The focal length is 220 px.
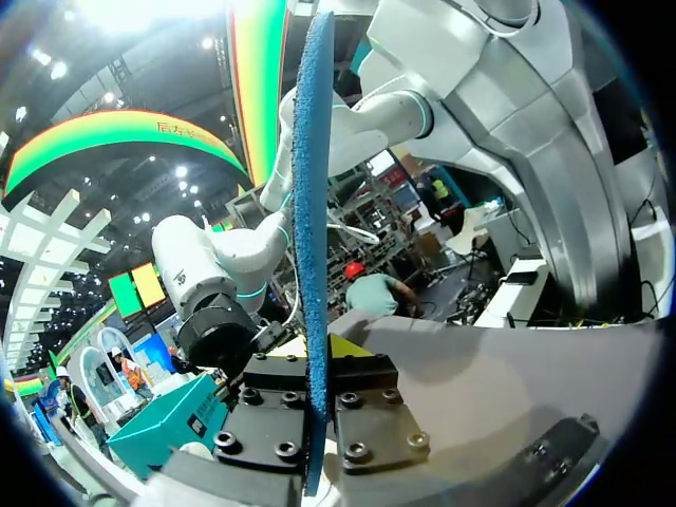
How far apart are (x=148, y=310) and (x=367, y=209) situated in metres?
7.02

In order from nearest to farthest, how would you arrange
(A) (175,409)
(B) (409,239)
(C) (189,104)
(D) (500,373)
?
(D) (500,373) → (A) (175,409) → (B) (409,239) → (C) (189,104)

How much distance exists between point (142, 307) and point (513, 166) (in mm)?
8080

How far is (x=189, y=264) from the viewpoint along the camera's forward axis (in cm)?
25.6

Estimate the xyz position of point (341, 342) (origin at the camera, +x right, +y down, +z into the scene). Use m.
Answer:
(0.005, 0.042, 0.098)

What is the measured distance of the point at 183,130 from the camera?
342.3cm

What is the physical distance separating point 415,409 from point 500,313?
1.821 ft

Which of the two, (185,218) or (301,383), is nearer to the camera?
(301,383)

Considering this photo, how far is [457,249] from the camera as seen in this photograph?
195.6cm

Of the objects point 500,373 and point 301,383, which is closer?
point 301,383

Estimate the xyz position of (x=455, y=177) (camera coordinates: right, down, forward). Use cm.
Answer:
(70.0, -41.6, 105.7)

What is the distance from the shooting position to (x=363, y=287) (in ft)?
6.54

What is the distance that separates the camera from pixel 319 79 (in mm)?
47

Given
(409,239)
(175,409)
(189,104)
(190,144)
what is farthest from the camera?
(190,144)

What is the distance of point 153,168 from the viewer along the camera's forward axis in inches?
147.78

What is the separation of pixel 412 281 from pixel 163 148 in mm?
5448

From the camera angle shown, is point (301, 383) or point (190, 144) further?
point (190, 144)

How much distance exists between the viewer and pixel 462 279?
86.50 inches

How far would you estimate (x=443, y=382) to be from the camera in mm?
258

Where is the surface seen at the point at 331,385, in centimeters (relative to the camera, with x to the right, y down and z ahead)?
(0.0, 5.0, 7.3)

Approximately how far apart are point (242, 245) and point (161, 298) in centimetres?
747.6

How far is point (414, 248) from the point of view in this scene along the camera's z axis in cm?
289.7

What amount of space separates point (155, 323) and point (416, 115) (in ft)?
25.62
